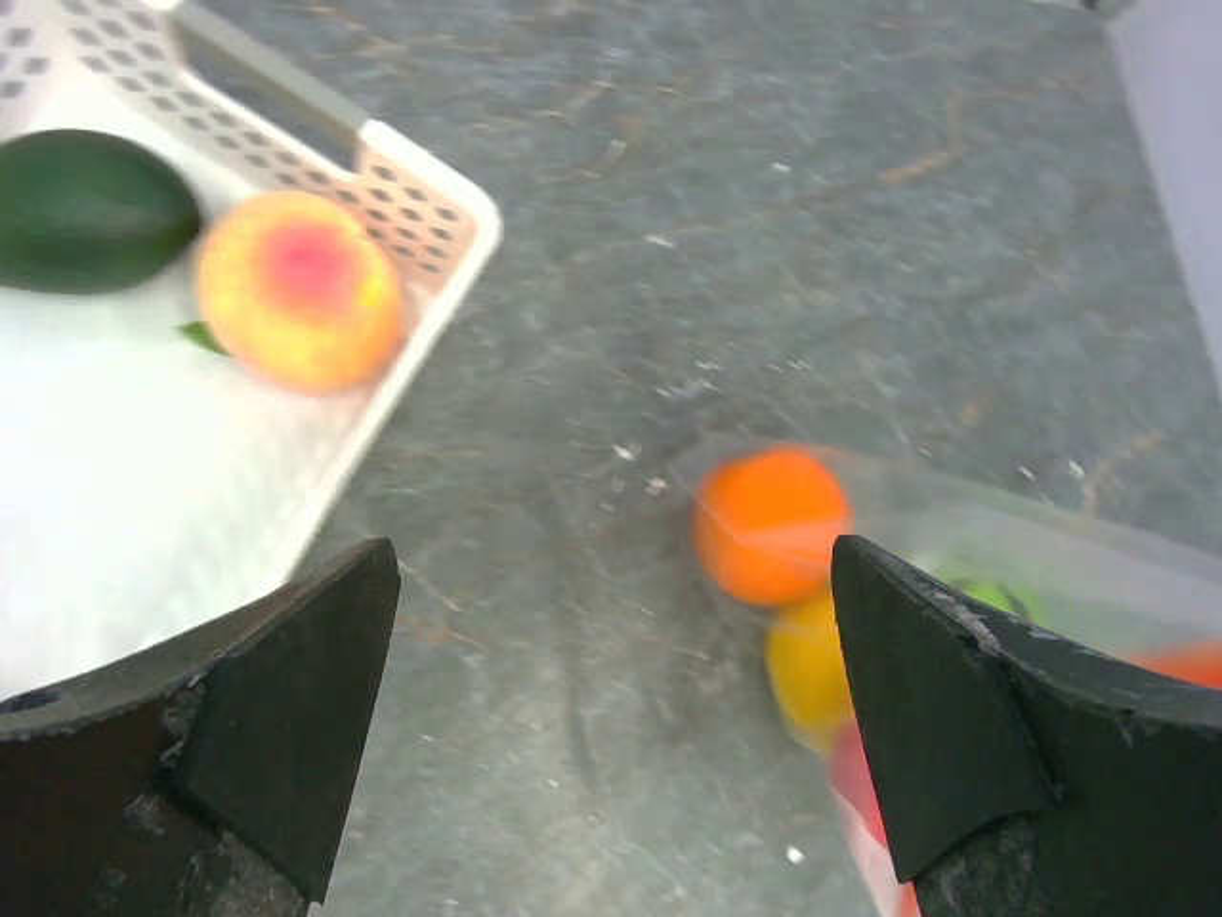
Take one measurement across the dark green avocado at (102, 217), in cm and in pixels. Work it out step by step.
Actual size: about 6.0 cm
Edges: (102, 132), (102, 293)
Size in pixels = 293 - 132 = 161 px
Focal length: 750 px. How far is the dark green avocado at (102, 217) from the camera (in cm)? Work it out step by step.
Distance from the camera = focal length * actual size / size in pixels = 750 * 6.0 / 161 = 28.0 cm
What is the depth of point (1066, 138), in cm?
58.0
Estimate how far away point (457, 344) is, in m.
0.372
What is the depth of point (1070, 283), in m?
0.545
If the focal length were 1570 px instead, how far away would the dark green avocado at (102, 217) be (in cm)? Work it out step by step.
Distance from the camera = focal length * actual size / size in pixels = 1570 * 6.0 / 161 = 58.5 cm
